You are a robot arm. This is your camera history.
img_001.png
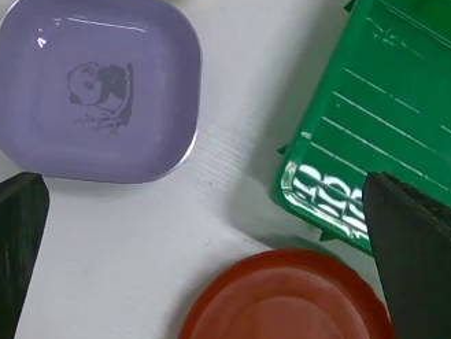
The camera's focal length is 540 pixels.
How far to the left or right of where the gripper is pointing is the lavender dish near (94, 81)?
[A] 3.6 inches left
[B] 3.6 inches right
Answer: A
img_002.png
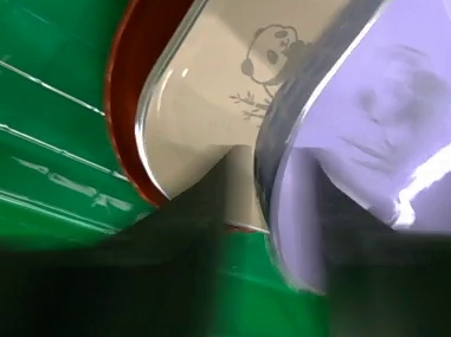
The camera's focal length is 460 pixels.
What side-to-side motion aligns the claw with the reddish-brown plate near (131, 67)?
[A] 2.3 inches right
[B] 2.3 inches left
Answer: B
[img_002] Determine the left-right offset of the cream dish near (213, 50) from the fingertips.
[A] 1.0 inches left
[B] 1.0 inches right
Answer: A
